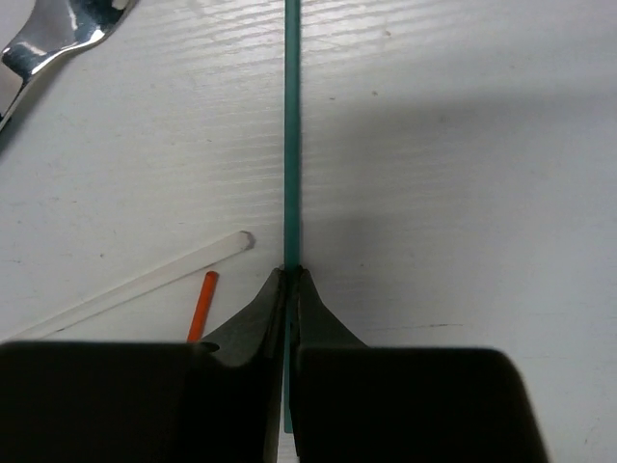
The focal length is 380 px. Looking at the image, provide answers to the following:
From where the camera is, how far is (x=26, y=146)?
13.9cm

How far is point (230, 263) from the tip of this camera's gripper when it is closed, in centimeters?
2.5

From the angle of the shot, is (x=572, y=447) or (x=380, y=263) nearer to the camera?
(x=380, y=263)

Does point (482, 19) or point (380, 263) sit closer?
point (482, 19)

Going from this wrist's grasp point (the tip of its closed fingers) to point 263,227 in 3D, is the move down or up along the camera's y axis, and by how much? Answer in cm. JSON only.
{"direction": "up", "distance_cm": 2.0}

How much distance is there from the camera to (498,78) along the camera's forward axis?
11.9 centimetres

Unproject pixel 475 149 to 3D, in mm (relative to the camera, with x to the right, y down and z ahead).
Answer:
(57, -30, 127)

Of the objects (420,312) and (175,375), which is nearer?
(175,375)

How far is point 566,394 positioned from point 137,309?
0.619ft

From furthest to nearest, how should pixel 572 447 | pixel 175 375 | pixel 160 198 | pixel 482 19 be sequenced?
pixel 572 447 → pixel 160 198 → pixel 482 19 → pixel 175 375

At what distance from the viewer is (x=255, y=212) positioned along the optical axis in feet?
0.464

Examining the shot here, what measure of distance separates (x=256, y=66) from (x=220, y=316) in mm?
99

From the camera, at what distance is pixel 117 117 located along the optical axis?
5.21 inches

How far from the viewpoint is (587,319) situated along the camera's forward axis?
14.7cm

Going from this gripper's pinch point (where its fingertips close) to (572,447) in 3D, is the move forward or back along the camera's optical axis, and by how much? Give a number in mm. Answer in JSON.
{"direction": "forward", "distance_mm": 22}

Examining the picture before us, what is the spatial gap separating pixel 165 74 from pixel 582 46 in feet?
0.434

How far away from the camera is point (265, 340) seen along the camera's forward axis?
82 mm

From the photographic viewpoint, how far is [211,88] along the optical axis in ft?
0.415

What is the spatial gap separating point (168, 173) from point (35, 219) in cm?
6.1

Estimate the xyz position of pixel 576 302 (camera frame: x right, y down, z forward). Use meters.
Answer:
(0.104, 0.025, 0.145)

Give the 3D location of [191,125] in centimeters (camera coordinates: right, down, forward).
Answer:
(-4.1, -3.9, 13.2)

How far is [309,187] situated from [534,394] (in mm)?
133

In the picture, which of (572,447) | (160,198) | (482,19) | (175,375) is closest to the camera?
(175,375)

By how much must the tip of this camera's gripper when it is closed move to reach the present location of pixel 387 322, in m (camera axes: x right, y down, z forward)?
(0.038, 0.018, 0.005)

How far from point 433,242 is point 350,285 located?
3.6 cm

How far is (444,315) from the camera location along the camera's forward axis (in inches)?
5.96

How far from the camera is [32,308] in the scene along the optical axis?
0.166 m
